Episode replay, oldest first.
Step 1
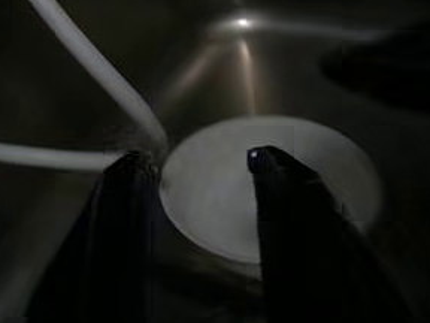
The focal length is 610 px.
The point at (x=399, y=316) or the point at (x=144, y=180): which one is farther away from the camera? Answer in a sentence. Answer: I'd go with the point at (x=144, y=180).
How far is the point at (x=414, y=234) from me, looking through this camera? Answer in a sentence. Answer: The camera is 446 mm from the point at (x=414, y=234).
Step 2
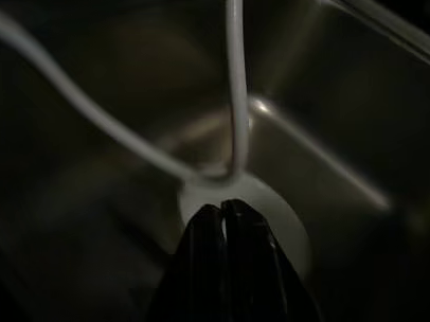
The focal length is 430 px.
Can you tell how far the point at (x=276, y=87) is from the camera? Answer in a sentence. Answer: It's about 599 mm away.
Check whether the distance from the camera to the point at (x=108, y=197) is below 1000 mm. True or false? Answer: true
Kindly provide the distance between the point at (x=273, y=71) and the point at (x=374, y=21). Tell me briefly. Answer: About 134 mm.
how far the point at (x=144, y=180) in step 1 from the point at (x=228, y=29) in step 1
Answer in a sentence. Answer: That's roughly 519 mm.
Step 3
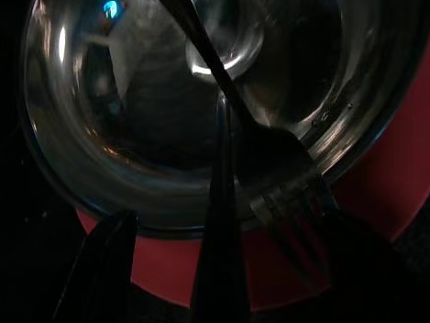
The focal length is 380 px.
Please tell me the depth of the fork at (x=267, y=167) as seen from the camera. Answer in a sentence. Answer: It's about 122 mm away.
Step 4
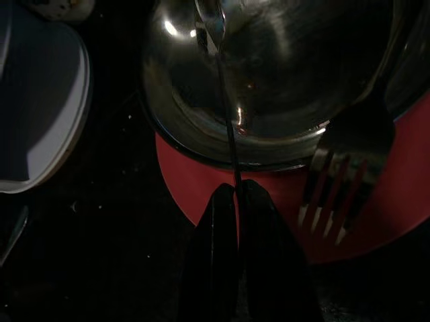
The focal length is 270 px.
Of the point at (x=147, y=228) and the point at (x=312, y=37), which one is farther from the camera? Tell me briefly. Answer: The point at (x=147, y=228).
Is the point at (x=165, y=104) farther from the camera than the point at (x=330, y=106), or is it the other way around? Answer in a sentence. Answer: I'd go with the point at (x=165, y=104).
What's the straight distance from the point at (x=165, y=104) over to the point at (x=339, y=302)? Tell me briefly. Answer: About 160 mm, straight-line.
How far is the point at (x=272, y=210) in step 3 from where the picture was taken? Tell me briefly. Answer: Estimated at 114 mm.
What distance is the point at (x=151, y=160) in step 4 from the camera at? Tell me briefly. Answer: Around 250 mm.
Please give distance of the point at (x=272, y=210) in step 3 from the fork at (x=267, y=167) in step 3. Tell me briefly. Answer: About 15 mm, straight-line.
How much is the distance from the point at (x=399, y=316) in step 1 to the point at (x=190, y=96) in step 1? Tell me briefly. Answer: Just about 500 mm.
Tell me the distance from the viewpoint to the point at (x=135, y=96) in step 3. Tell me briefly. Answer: Around 180 mm.
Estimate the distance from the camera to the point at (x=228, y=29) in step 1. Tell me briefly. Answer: Estimated at 597 mm.
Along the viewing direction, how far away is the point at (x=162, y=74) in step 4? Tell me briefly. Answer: 188 mm or so.
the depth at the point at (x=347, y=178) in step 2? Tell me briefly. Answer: Close to 596 mm.
